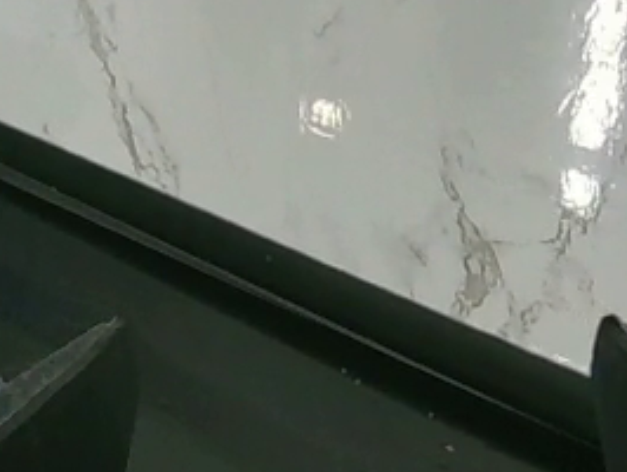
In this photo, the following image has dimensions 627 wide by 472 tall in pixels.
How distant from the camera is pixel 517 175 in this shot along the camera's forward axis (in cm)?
24.6

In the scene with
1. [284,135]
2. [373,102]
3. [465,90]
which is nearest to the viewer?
[465,90]

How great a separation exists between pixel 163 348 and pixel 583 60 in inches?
8.47

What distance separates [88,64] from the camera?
34.6 centimetres

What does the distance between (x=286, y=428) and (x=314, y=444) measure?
0.043 ft

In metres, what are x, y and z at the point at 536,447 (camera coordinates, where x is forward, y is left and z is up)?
(0.276, -0.068, -0.064)

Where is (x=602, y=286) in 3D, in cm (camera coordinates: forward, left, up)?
(24.1, -7.7, -1.4)

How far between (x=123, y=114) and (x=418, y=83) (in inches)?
5.18

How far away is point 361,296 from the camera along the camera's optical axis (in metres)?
0.30

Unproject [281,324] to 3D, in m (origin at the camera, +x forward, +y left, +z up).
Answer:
(0.329, 0.011, -0.031)

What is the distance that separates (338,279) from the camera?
0.999 feet

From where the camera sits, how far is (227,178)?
0.32 meters

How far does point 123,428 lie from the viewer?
0.14 meters

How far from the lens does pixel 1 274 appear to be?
0.43m

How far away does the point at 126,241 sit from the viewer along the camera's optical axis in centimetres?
37.3

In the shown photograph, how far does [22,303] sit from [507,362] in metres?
0.25

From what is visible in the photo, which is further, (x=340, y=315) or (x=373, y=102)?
(x=340, y=315)

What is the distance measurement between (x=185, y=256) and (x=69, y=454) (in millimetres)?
237

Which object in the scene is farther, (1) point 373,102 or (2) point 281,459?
(2) point 281,459

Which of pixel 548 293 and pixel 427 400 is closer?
pixel 548 293

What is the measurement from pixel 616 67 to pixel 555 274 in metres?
0.06

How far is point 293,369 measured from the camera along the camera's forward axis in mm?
329

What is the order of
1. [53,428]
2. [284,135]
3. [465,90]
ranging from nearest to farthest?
1. [53,428]
2. [465,90]
3. [284,135]
